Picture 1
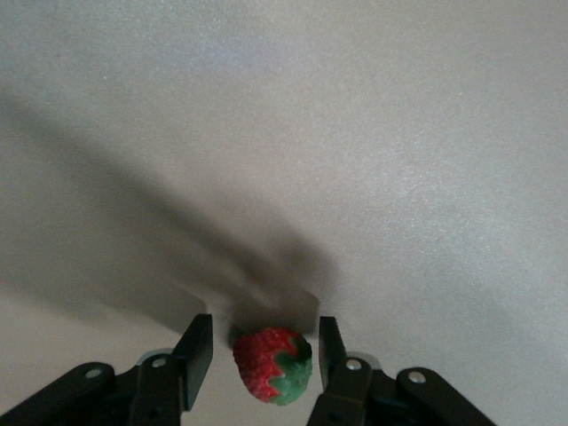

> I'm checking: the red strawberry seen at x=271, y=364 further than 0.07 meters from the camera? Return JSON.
{"answer": true}
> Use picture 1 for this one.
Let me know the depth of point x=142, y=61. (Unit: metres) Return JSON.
{"answer_m": 0.125}
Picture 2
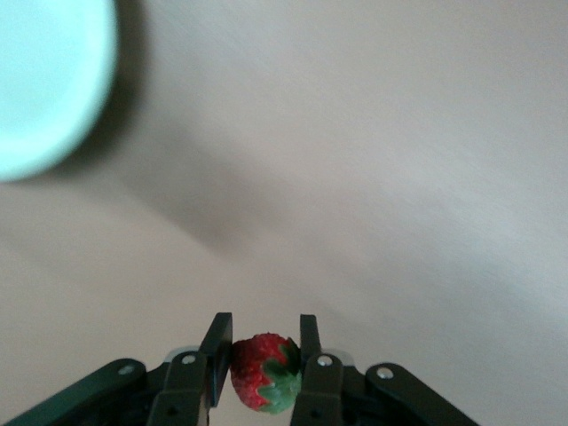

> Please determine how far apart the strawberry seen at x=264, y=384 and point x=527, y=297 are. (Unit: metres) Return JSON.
{"answer_m": 0.221}
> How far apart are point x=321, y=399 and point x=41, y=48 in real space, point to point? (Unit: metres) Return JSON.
{"answer_m": 0.259}
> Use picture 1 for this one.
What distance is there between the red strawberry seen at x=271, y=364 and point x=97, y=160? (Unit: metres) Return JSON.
{"answer_m": 0.105}
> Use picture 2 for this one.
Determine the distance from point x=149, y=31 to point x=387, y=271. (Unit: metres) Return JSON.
{"answer_m": 0.227}
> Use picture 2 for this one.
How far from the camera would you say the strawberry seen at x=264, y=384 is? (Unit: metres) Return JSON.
{"answer_m": 0.132}
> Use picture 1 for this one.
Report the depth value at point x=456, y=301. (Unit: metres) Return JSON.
{"answer_m": 0.160}
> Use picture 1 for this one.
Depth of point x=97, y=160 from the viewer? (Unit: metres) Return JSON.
{"answer_m": 0.134}
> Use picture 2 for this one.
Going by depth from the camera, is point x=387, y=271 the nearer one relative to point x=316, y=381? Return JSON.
{"answer": false}
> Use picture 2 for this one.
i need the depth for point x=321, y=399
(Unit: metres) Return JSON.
{"answer_m": 0.090}
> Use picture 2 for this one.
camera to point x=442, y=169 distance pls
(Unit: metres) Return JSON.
{"answer_m": 0.229}
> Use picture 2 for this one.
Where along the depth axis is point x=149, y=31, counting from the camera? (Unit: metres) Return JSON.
{"answer_m": 0.214}
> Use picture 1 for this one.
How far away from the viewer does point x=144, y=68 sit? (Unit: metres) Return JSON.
{"answer_m": 0.125}
